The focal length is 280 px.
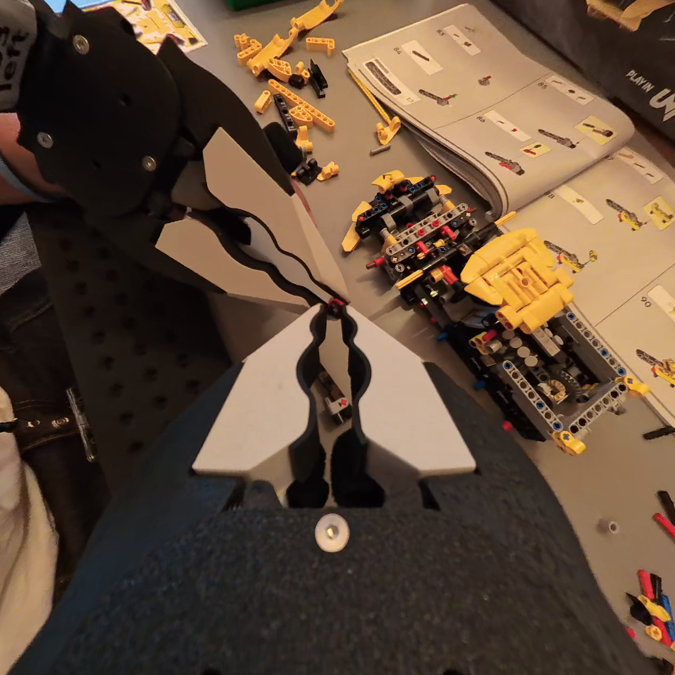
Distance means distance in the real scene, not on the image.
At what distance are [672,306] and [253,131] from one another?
37.3 cm

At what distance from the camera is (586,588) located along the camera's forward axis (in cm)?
4.6

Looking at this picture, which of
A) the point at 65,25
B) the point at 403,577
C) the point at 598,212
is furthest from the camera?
the point at 598,212

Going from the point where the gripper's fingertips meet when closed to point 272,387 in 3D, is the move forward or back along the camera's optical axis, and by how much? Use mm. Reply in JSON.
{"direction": "back", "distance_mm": 67}

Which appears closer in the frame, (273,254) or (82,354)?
(82,354)

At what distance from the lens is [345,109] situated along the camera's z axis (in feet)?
0.990

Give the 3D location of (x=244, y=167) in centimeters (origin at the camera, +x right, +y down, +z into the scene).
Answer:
(-4.3, -7.8, 13.1)

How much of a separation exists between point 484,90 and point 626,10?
14.4 centimetres

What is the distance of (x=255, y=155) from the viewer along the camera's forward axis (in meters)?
0.129

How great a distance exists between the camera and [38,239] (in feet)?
0.723

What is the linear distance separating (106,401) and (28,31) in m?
0.184

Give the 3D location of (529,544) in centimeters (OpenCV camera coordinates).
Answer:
(3.5, 3.7, 5.1)

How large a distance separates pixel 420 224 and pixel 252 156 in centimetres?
16.5

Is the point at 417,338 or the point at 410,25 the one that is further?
the point at 410,25

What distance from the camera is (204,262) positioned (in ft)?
0.481

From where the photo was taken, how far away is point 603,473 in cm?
21.9

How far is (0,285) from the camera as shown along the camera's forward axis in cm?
29.0

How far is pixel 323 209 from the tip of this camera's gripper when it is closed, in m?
0.158

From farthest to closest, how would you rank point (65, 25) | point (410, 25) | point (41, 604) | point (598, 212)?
point (410, 25), point (598, 212), point (41, 604), point (65, 25)

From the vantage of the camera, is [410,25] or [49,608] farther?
[410,25]

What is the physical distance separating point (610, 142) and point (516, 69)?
5.38 inches

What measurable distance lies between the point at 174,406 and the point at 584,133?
0.454 m

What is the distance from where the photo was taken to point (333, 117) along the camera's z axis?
0.298 metres

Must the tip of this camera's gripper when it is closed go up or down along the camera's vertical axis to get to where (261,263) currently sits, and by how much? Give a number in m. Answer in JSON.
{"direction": "up", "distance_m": 0.026}

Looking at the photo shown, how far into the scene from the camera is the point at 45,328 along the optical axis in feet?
0.875

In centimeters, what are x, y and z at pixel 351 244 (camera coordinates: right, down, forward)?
(1.3, -8.2, 25.1)

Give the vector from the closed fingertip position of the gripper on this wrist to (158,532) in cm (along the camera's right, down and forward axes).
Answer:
(-3.3, 5.2, -9.9)
